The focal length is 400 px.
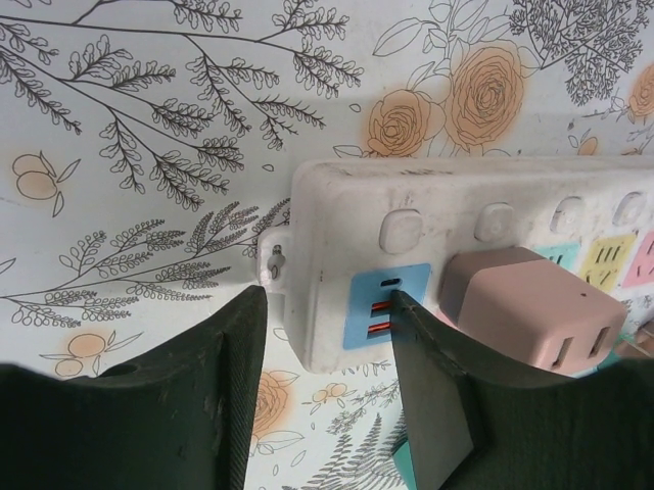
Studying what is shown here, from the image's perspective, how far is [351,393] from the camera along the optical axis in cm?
21.4

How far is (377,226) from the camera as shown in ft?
0.428

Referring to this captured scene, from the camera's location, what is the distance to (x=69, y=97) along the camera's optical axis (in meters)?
0.109

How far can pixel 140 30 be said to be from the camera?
10.8cm

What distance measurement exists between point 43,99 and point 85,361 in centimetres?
9.2

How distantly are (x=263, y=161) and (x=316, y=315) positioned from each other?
0.185ft

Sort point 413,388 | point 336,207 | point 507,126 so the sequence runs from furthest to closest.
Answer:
point 507,126, point 336,207, point 413,388

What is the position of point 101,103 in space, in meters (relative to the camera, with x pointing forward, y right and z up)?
(0.112, -0.063, 0.040)

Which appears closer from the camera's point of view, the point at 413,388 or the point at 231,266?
the point at 413,388

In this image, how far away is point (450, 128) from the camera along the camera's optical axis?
6.39 inches

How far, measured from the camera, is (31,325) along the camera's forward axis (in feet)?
0.433

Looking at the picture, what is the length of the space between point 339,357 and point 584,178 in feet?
0.402

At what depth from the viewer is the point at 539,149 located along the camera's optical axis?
0.188 meters

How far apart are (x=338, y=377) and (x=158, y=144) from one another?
0.460ft

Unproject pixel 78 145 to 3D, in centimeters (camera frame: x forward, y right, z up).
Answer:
(11.5, -7.1, 2.9)

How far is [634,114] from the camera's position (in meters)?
0.204

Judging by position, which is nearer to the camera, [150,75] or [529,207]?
[150,75]
